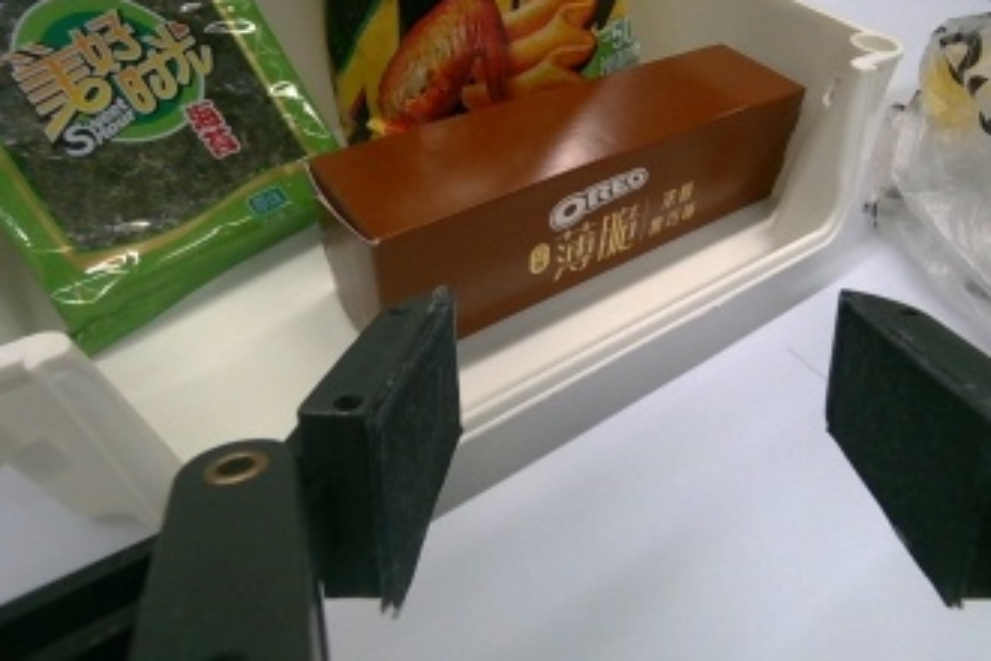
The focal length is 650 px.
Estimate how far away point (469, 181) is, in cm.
19.5
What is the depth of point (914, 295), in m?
0.258
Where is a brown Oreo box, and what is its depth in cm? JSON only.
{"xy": [493, 202], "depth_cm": 19.1}
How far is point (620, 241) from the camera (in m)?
0.242
